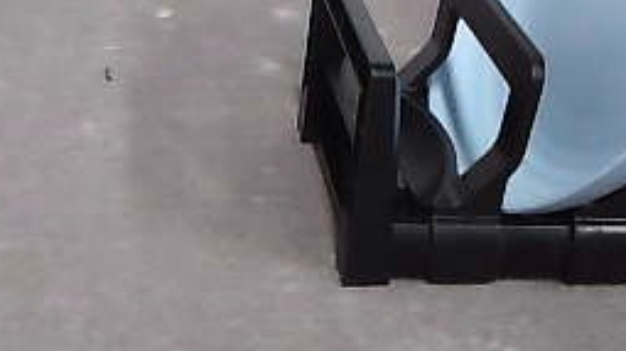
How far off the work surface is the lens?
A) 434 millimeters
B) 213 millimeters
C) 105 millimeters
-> B)
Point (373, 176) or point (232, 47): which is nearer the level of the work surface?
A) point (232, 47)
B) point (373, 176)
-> A)
